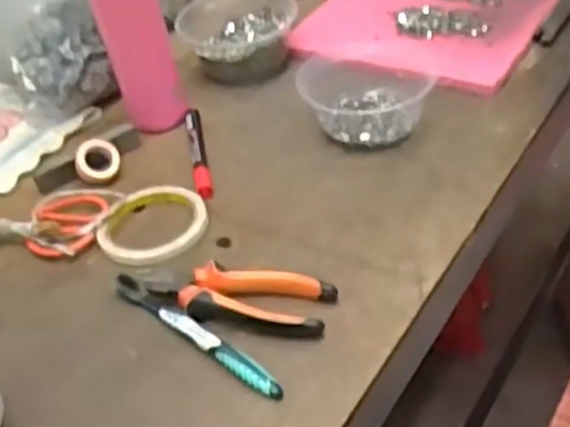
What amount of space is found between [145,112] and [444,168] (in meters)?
0.298

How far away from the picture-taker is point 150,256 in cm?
68.0

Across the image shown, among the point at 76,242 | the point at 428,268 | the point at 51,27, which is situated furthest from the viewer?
the point at 51,27

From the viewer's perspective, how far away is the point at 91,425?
564mm

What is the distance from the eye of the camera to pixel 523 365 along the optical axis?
125.3cm

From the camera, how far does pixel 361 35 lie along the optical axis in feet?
2.965

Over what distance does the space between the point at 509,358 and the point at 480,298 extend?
0.180 m

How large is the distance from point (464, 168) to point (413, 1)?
0.316 m

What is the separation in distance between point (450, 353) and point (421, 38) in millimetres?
651

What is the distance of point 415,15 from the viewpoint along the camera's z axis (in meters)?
0.907

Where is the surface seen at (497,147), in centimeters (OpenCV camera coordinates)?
(20.1, -6.2, 74.5)

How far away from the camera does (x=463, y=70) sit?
32.83 inches

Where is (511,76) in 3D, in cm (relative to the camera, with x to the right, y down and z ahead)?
(23.8, -14.4, 82.7)

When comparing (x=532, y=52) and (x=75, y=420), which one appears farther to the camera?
(x=532, y=52)

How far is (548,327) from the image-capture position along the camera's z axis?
4.263 feet

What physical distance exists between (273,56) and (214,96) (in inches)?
3.00

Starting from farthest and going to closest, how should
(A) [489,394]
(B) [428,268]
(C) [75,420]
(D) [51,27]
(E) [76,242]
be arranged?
(A) [489,394] → (D) [51,27] → (E) [76,242] → (B) [428,268] → (C) [75,420]

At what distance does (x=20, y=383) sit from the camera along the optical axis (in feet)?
1.967

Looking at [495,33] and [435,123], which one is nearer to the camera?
[435,123]

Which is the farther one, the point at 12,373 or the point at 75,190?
the point at 75,190

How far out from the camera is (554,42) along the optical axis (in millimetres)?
872

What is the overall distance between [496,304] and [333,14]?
0.716 m

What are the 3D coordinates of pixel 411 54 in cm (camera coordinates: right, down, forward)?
(13.7, -17.2, 86.2)
